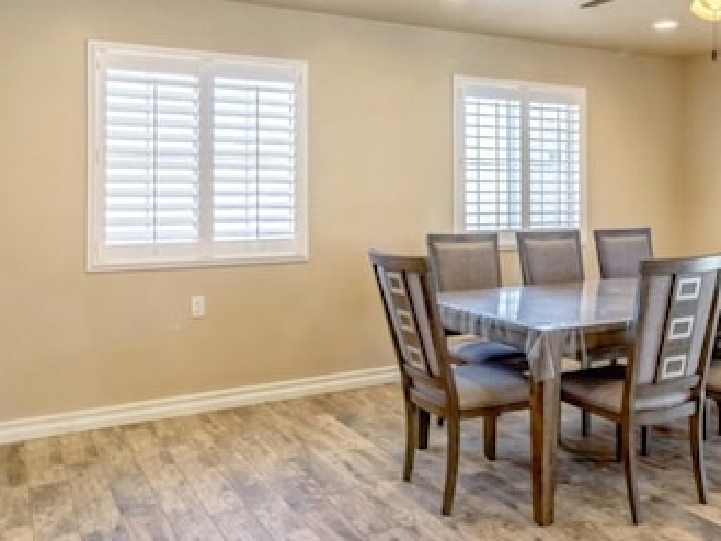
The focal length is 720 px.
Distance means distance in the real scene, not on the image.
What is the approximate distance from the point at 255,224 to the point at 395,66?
1487 millimetres

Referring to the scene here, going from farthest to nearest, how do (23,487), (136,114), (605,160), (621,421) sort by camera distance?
(605,160), (136,114), (23,487), (621,421)

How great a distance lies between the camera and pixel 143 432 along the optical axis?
13.7 ft

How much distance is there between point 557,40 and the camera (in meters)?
5.41

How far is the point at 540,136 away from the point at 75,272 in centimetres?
346

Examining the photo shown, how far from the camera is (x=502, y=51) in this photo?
17.5 feet

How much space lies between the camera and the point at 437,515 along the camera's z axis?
299cm

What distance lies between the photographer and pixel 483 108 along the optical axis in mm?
5299

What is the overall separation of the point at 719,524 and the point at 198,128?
3.38 m

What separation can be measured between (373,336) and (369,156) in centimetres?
123

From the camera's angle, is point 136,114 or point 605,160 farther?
point 605,160

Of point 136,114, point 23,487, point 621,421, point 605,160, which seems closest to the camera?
point 621,421

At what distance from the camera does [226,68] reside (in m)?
4.41

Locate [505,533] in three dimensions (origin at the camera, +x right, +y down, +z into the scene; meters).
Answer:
(0.57, 1.01, 2.82)

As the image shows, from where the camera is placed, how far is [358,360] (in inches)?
196

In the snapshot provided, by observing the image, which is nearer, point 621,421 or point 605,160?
point 621,421

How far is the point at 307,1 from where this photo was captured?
434 cm

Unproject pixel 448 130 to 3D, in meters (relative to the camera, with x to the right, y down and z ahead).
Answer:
(0.65, -1.03, 5.16)

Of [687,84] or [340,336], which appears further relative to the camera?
[687,84]

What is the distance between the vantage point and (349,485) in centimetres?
334

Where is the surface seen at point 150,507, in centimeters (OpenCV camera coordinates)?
(-86, 98, 319)

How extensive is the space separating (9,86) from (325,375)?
250 centimetres

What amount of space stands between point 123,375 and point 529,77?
141 inches
